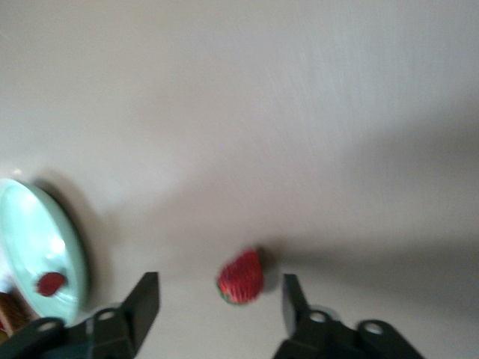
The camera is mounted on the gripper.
Right now, the berry at <242, 277> is 2 cm from the gripper tips.
